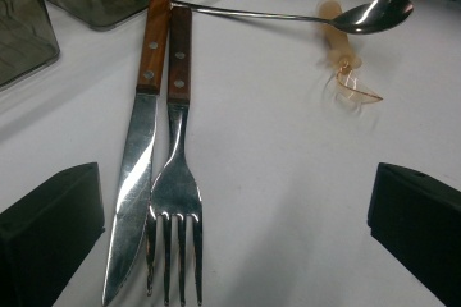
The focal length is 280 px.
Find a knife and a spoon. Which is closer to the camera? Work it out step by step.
Knife: pixel (135, 170), depth ~ 13.2 cm
Spoon: pixel (370, 18), depth ~ 19.8 cm
Compare the depths: 13.2 < 19.8
Closer to the camera: knife
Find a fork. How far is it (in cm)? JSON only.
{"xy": [174, 201], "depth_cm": 12.7}
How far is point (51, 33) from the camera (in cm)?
16.1
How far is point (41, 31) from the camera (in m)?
0.154
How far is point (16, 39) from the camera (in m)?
0.144
